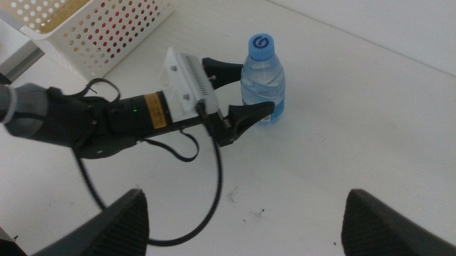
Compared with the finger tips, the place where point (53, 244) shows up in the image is lower.
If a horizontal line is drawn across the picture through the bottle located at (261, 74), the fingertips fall below it.
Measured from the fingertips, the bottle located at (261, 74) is 320mm away.
